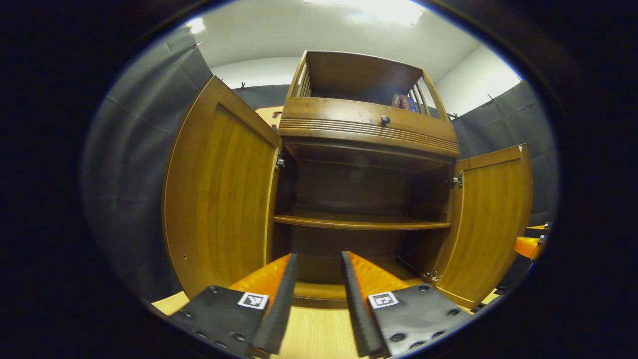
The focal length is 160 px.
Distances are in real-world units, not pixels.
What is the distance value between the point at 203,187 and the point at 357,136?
37.2cm

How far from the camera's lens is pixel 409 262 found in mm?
571

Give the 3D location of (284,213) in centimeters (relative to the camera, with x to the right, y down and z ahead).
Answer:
(-10.9, 11.6, 51.1)

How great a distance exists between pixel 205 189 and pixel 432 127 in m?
0.610

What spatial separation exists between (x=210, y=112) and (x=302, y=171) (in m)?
0.601

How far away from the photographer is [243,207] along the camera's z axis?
268 mm

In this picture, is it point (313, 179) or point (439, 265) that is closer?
point (439, 265)

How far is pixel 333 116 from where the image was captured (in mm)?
413

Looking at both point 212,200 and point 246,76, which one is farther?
point 246,76

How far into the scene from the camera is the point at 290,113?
0.420 meters

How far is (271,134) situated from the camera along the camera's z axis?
0.335 meters

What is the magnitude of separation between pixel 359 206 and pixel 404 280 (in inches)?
17.87

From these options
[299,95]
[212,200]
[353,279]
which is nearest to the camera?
[353,279]

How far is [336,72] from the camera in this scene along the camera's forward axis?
2.203 feet

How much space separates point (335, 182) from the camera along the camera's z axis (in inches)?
29.43

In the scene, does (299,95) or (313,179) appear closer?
(299,95)

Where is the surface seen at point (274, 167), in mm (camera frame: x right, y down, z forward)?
(-105, -40, 375)

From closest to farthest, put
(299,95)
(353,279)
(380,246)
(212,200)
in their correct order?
(353,279), (212,200), (299,95), (380,246)

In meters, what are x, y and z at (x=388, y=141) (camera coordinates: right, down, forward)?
(0.193, -0.128, 0.395)

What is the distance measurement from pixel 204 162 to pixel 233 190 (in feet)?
0.276

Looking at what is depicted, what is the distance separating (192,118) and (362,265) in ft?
0.784

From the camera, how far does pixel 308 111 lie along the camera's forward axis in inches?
16.50

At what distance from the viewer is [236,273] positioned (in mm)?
227
